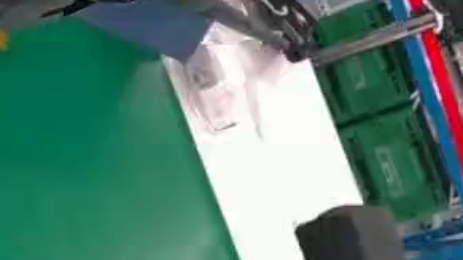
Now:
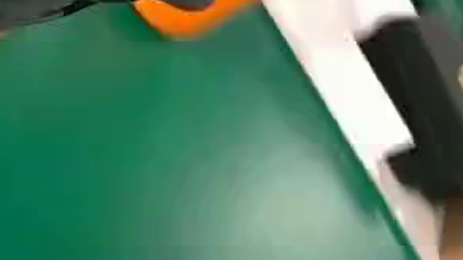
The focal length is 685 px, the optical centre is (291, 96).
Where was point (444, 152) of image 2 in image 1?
out of view
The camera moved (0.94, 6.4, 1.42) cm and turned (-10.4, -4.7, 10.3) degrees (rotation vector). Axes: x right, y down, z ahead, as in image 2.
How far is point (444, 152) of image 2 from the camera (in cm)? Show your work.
In image 1: out of view, so can't triangulate
Estimated depth: about 79.2 cm
